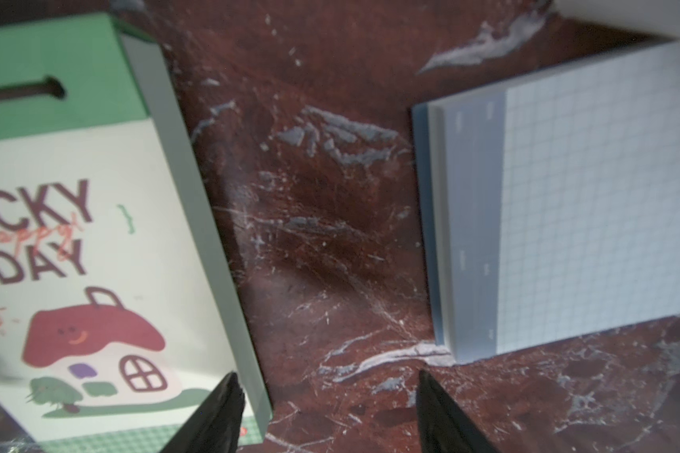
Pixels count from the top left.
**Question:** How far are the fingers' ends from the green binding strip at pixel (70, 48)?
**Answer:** 10.9 cm.

